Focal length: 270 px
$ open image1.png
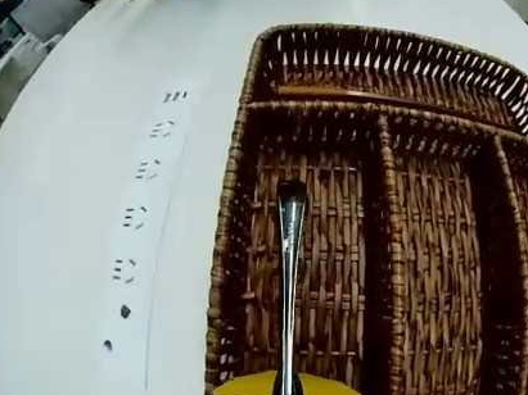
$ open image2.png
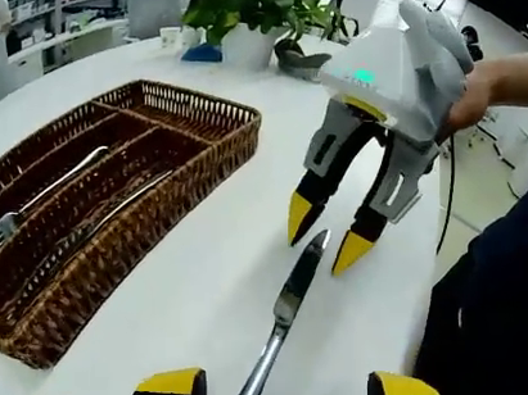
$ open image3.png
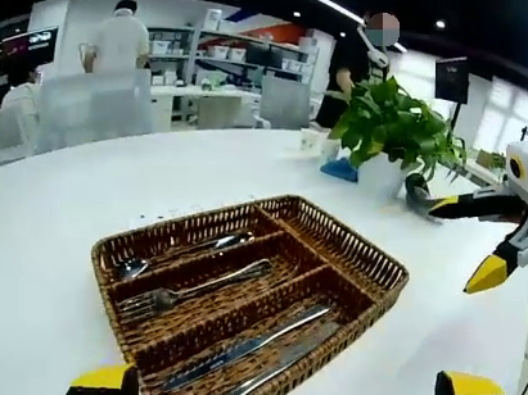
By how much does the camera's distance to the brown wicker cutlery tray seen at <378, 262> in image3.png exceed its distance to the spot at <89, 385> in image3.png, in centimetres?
30.8
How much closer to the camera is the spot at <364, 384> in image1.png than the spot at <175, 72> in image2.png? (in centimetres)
46.7
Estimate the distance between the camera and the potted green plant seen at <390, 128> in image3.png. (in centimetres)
59.1
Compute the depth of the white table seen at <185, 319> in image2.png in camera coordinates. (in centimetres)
17.7
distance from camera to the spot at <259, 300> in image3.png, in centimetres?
26.4
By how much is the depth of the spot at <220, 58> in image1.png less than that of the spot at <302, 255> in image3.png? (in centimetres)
9.4
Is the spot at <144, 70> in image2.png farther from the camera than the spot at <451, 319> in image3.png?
Yes
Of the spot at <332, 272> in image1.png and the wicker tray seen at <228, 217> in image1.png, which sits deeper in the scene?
spot at <332, 272> in image1.png
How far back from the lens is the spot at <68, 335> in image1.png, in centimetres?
17.1
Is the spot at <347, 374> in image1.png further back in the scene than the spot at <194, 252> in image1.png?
No
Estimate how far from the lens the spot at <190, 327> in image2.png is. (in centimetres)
17.3
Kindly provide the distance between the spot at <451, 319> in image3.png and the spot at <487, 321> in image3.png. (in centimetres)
9.8
